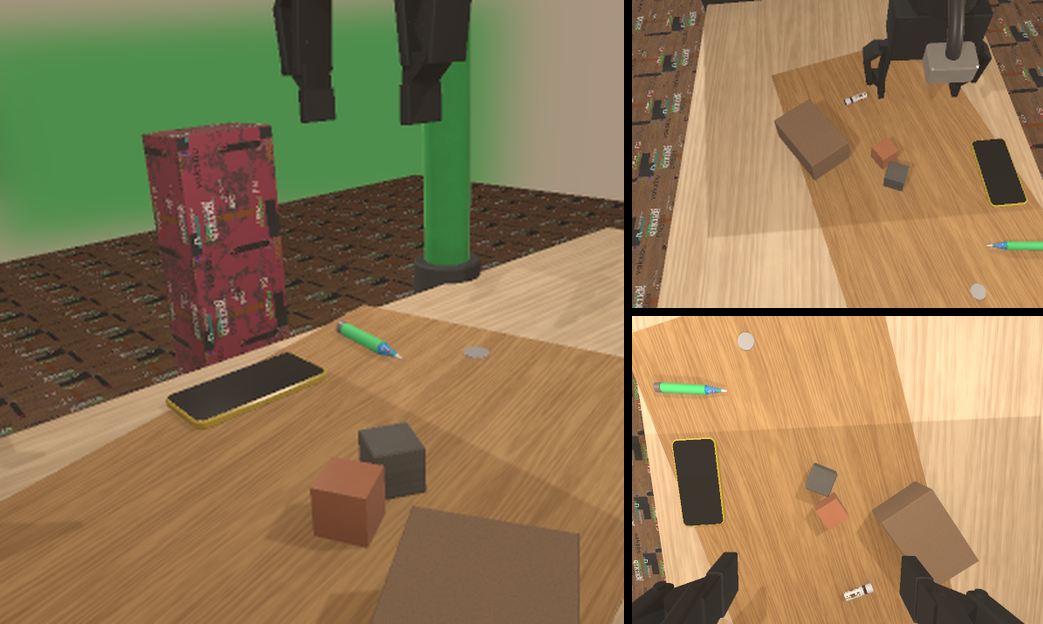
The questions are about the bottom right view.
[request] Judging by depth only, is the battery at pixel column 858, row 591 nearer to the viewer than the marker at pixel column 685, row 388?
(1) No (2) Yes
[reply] 1
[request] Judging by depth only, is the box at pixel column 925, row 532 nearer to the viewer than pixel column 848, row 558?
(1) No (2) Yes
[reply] 2
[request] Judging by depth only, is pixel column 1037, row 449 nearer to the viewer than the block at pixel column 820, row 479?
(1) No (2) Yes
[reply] 1
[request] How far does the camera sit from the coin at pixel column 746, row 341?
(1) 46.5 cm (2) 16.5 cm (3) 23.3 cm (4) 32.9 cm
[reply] 4
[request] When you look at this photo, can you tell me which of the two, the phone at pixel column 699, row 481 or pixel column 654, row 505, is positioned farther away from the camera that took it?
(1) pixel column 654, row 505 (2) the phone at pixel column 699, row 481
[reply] 1
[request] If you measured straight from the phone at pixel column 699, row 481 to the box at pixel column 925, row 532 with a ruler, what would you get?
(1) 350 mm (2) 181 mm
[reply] 1
